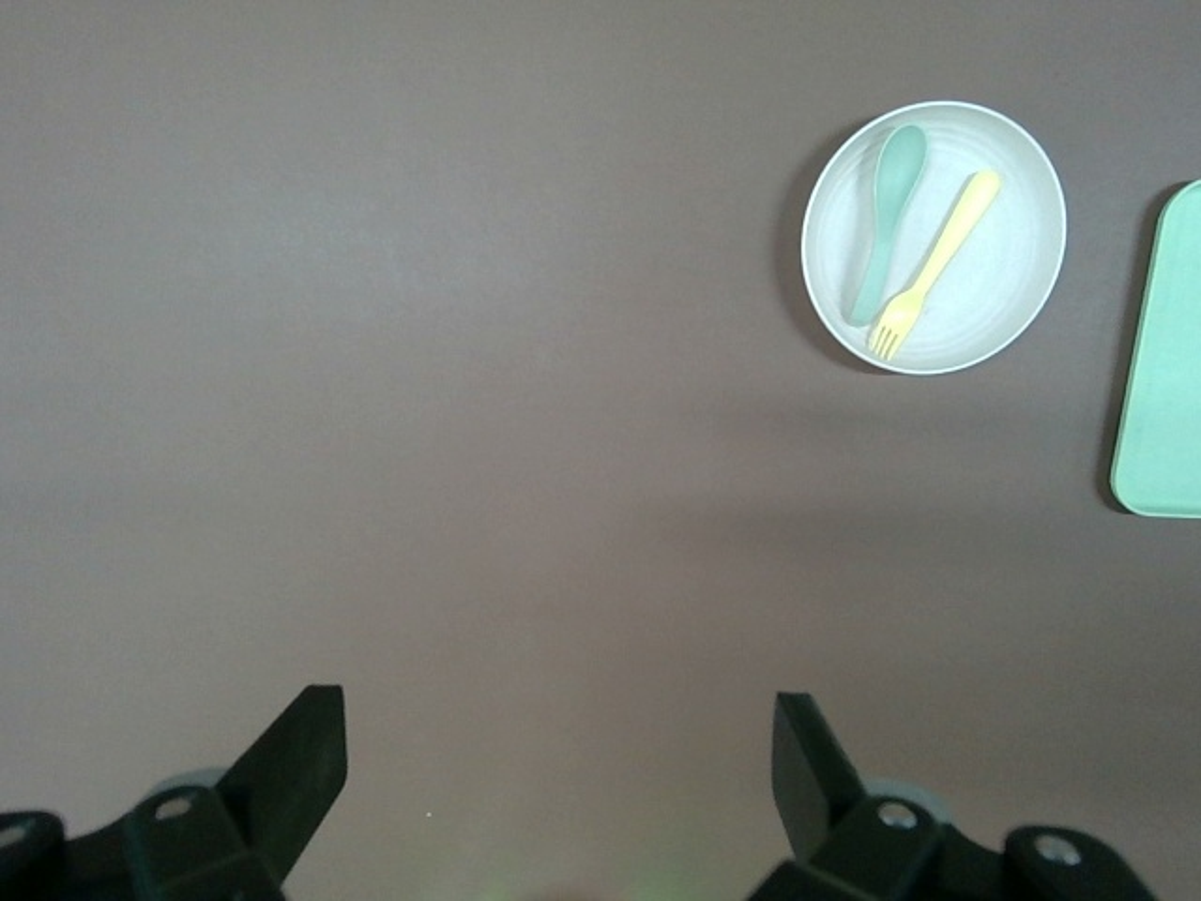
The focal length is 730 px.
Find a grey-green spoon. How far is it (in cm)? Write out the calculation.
Location: (903, 154)
Edge pixels: (854, 325), (911, 127)
Size in pixels = sqrt((911 - 854)**2 + (325 - 127)**2) = 206 px
Real size ~ 14.9 cm
Distance from the camera = focal length * real size / size in pixels = 730 * 14.9 / 206 = 52.8 cm
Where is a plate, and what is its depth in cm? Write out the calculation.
Location: (989, 291)
Edge pixels: (933, 102), (933, 372)
Size in pixels = 372 - 102 = 270 px
Real size ~ 20.0 cm
Distance from the camera = focal length * real size / size in pixels = 730 * 20.0 / 270 = 54.1 cm
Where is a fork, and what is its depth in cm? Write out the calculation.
Location: (903, 310)
Edge pixels: (875, 354), (990, 172)
Size in pixels = sqrt((990 - 875)**2 + (354 - 172)**2) = 215 px
Real size ~ 16.1 cm
Distance from the camera = focal length * real size / size in pixels = 730 * 16.1 / 215 = 54.7 cm
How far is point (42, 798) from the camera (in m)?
0.657
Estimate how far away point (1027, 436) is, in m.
0.594
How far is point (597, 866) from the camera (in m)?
0.664
